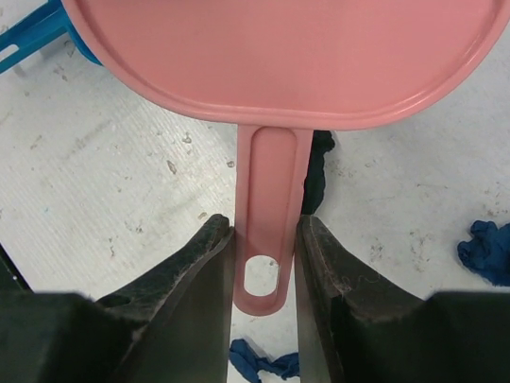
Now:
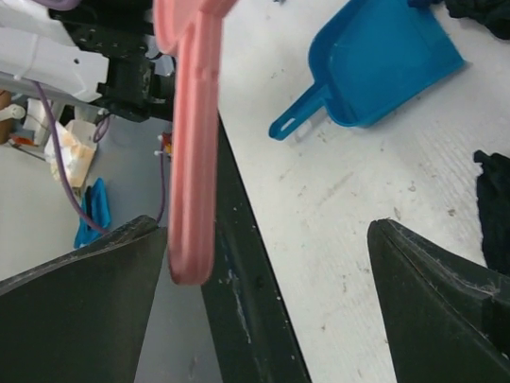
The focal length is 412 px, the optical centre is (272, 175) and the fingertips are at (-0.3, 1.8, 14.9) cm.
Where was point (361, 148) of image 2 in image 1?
[120, 91]
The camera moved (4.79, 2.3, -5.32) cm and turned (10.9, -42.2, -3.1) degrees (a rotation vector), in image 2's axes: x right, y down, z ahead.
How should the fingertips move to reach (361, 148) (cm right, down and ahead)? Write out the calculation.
Same point in image 1: (120, 91)
Lens distortion: small
Without the rotation = (120, 91) rotated by (-10.9, 42.2, 3.1) degrees = (441, 174)
Shift in x = 441 - 361 = 80 px
Pixels from centre = 441 - 272 = 169 px
Depth = (focal length * move right - pixels from centre * move ahead) / shift = (412 * 4.79 - 169 * (-5.32)) / 80 = (1973.48 - (-899.08)) / 80 = 2872.56 / 80 = 35.9 cm
Right of the camera = (x - centre x) * depth / focal length = (361 - 272) * 35.9 / 412 = 7.8 cm
Down from the camera = (y - centre y) * depth / focal length = (148 - 175) * 35.9 / 412 = -2.4 cm
From the fingertips = (right, down, depth) - fingertips = (7.8, -2.4, 35.9) - (-0.3, 1.8, 14.9) = (8.1, -4.2, 21.0) cm
Is that point where the fingertips would close? no
